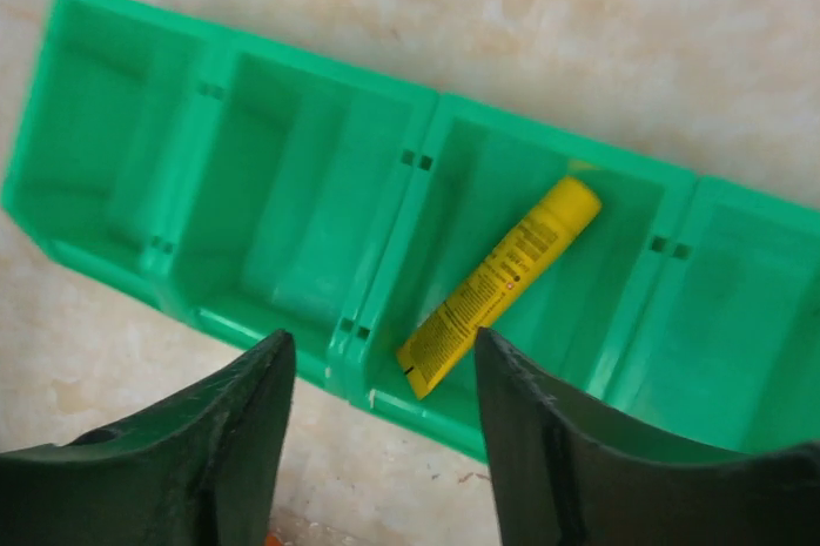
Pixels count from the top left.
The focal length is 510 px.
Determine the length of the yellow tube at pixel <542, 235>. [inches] 5.8
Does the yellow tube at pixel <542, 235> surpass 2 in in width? No
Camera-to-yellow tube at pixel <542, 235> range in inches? 10.9
